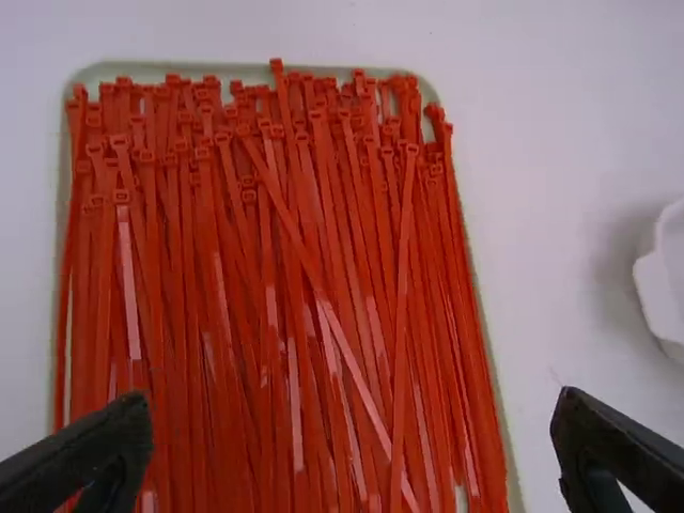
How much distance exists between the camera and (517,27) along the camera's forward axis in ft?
1.246

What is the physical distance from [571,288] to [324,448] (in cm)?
21.7

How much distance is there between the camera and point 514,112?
35.0cm

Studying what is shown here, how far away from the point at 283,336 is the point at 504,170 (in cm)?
21.6

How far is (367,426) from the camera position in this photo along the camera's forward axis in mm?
247

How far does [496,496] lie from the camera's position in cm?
25.8

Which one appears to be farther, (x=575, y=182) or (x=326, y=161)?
(x=575, y=182)

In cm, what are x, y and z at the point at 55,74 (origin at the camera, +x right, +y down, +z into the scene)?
(-19.8, -12.5, 27.7)

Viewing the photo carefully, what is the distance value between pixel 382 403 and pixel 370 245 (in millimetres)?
99

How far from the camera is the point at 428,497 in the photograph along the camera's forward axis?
0.812 feet

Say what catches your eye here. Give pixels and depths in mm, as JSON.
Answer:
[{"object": "pale tray", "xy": [80, 78], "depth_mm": 273}]

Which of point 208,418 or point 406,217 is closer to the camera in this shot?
point 208,418

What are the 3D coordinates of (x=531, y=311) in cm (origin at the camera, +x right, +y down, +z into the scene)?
(13.2, 3.7, 30.4)

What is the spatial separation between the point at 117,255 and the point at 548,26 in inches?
16.38

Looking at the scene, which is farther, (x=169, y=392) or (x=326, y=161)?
(x=326, y=161)

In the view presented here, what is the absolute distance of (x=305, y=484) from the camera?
0.770 feet

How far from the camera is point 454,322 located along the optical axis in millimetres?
281

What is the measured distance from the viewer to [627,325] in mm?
317
